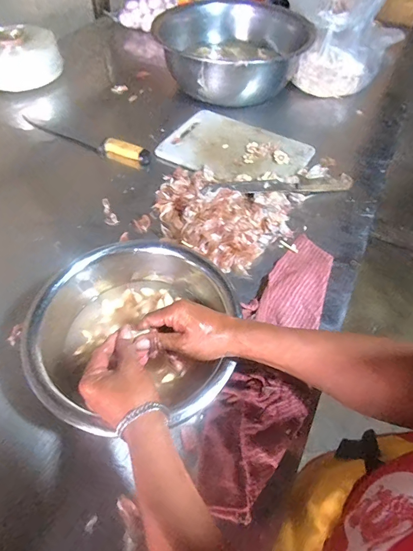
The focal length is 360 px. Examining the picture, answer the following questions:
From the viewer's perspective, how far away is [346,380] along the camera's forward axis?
1.299 ft

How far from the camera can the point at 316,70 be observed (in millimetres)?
1006

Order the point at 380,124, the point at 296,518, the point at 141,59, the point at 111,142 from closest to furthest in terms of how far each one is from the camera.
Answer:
1. the point at 296,518
2. the point at 111,142
3. the point at 380,124
4. the point at 141,59

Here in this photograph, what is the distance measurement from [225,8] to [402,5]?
2.456ft

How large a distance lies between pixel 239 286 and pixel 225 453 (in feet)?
0.92

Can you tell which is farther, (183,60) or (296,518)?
(183,60)

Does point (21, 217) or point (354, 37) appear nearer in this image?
point (21, 217)

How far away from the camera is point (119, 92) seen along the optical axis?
3.458 feet

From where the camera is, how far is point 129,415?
35.7 cm

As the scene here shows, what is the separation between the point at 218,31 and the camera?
3.522 feet

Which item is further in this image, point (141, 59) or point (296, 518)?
point (141, 59)

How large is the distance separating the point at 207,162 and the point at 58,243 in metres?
0.40

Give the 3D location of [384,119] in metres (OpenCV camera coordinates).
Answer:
(0.501, -0.438, 1.015)

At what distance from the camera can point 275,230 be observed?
73.3 centimetres

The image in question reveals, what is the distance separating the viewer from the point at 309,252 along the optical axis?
70.3 centimetres

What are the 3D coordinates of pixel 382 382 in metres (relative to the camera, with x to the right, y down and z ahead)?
(0.186, 0.113, 0.382)

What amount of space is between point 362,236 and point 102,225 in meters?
0.54

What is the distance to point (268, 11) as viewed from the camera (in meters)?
1.07

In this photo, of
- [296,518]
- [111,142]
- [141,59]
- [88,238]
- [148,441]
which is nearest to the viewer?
[148,441]

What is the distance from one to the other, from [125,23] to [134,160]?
0.74 metres

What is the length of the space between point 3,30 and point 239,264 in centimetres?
97.3

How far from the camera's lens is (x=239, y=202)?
0.74m

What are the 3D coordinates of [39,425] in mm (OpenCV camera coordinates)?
(-235, 211, 499)
